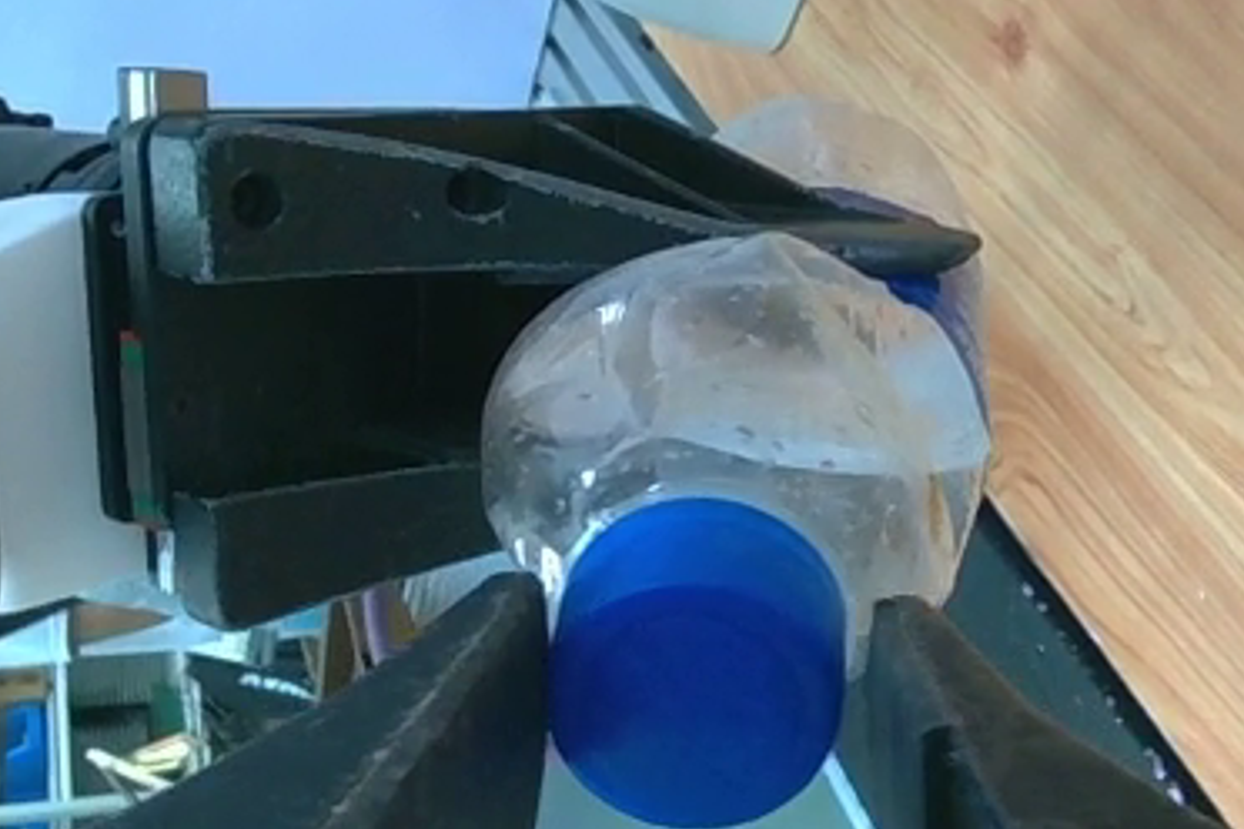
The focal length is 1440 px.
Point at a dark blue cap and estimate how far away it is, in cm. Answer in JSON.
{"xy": [697, 660], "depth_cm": 13.6}
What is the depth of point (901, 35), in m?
0.488
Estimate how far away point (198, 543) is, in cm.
20.7
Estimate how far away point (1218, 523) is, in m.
0.360
